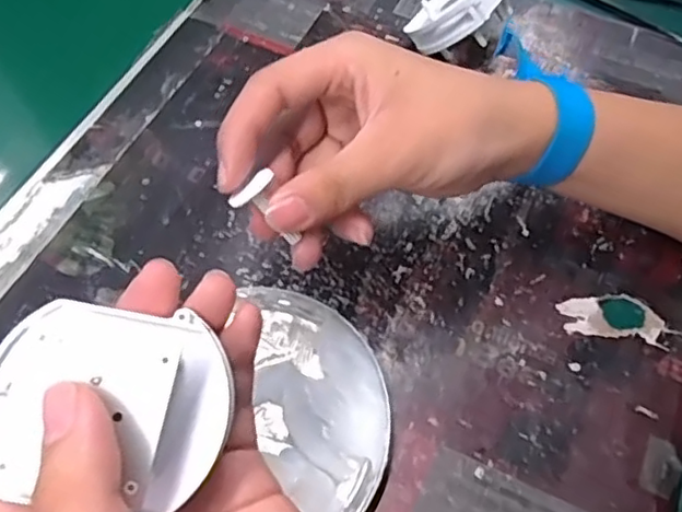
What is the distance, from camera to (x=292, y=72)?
10.75 inches

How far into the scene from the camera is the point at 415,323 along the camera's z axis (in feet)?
1.13

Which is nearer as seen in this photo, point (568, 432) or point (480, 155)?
point (480, 155)

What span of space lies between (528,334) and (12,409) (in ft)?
0.76

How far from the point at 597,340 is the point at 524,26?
22.1cm

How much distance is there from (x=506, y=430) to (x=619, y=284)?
10.0 centimetres

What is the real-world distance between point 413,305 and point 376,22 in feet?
0.69

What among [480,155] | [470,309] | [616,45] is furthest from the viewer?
[616,45]

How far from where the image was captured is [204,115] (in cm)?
41.2

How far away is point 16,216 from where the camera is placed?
38.5 cm

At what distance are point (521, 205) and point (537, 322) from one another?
6.9 centimetres

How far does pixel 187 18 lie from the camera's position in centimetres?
45.5

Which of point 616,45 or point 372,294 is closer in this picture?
point 372,294

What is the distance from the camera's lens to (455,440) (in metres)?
0.32

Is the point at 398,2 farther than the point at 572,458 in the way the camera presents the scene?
Yes

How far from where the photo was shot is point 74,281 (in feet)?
1.20

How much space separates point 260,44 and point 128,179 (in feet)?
0.42

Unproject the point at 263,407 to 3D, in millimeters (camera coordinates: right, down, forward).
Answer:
(-35, 71, 330)

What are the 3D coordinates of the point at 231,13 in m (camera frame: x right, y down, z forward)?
(-0.074, -0.166, 0.452)

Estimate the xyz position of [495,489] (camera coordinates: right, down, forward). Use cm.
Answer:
(7.1, 10.4, 30.8)

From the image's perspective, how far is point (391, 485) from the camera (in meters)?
0.31

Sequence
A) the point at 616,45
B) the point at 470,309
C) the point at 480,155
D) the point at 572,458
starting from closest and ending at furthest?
the point at 480,155, the point at 572,458, the point at 470,309, the point at 616,45

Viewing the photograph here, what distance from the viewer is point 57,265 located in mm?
371
